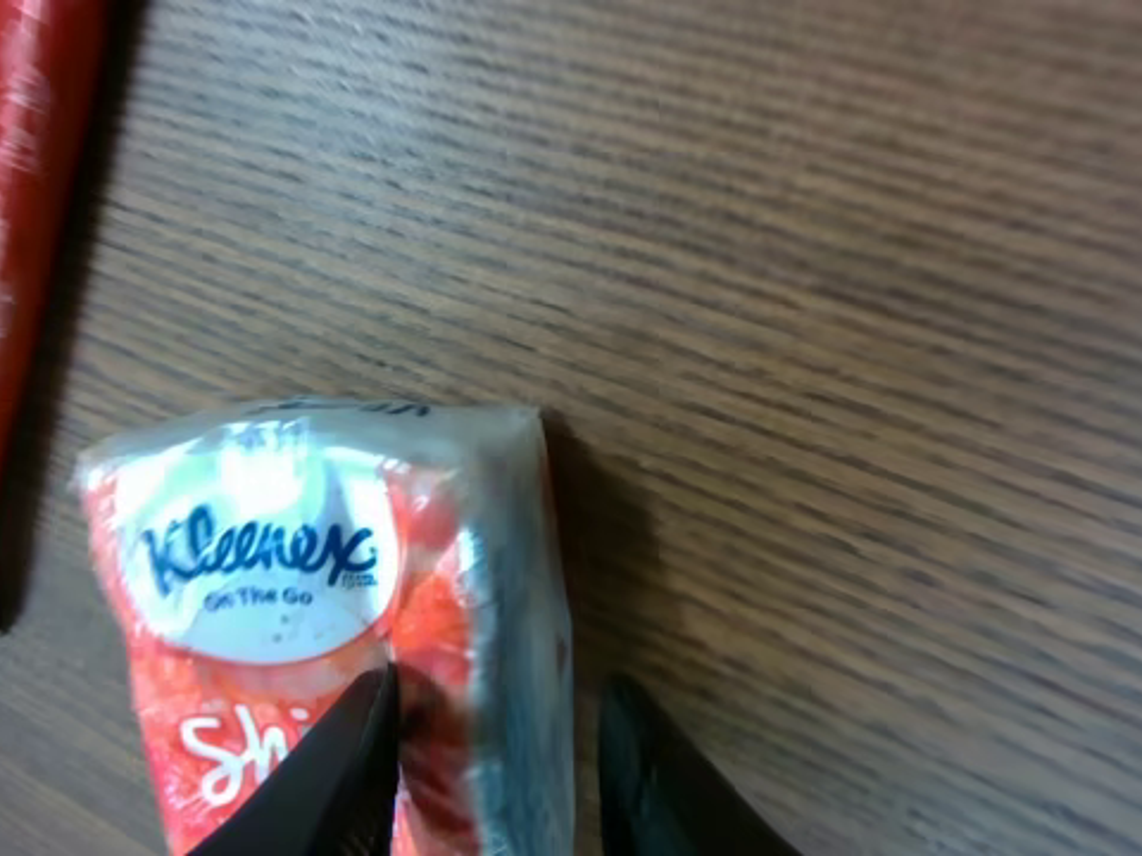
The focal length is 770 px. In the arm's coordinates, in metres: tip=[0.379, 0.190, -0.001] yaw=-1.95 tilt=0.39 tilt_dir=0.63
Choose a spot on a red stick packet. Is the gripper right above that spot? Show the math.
Red stick packet: pixel (1, 55)
Where the gripper would land: (497, 709)
Error right in the picture ≈ -0.071 m
Error up in the picture ≈ 0.079 m
Picture right, in the arm's axes = (cos(yaw), sin(yaw)) = (cos(-1.95), sin(-1.95)) = (-0.370, -0.929)
Picture up, in the arm's axes = (-sin(yaw), cos(yaw)) = (0.929, -0.370)
Move = error right * picture right + error up * picture up = -0.071 * (-0.370, -0.929) + 0.079 * (0.929, -0.370) = (0.100, 0.037) m
New position = tip + move = (0.379, 0.190) + (0.100, 0.037) = (0.479, 0.227) m
Distance to move = sqrt(0.100^2 + 0.037^2) = 0.107 m
Lined up (within 0.02 m)? 0.107 >= 0.02, so no
